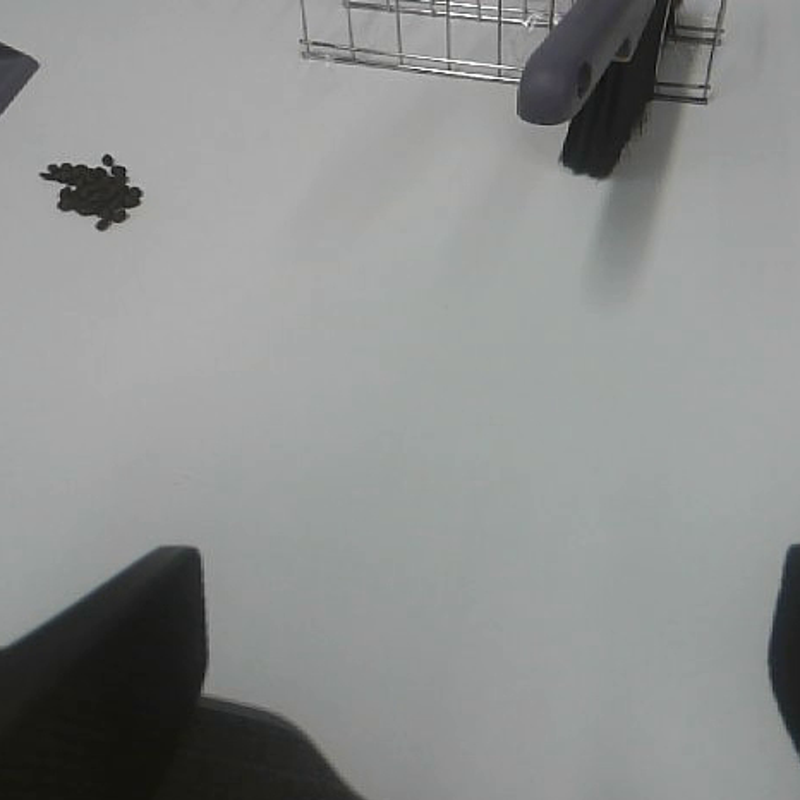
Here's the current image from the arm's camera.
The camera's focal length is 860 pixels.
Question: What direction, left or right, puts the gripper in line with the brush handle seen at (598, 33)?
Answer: Hmm, right.

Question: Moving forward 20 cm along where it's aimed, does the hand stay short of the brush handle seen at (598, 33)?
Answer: Yes.

